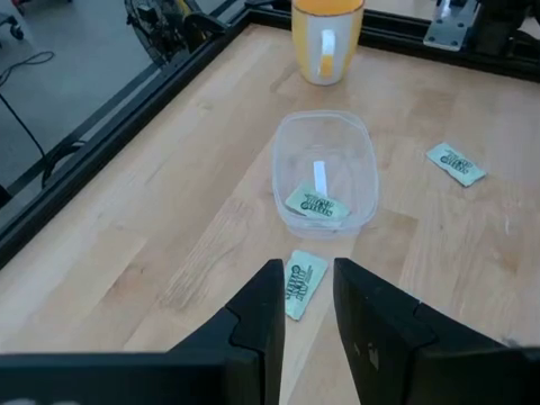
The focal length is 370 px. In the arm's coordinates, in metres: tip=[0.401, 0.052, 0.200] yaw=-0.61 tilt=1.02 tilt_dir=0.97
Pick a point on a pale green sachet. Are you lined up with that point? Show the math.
Pale green sachet: at (444, 156)
Where the gripper would land if lowered vertically: (289, 402)
Offset right in the image ≈ 0.180 m
Offset up in the image ≈ 0.242 m
Image right, in the arm's axes = (cos(yaw), sin(yaw)) = (cos(-0.61), sin(-0.61)) = (0.820, -0.573)
Image up, in the arm's axes = (-sin(yaw), cos(yaw)) = (0.573, 0.820)
Move = offset right × image right + offset up × image up = 0.180 × (0.820, -0.573) + 0.242 × (0.573, 0.820) = (0.286, 0.095) m
New position = tip + move = (0.401, 0.052) + (0.286, 0.095) = (0.687, 0.147) m
Length of the move = √(0.286² + 0.095²) = 0.301 m
Lined up (within 0.02 m)? 0.301 ≥ 0.02, so no
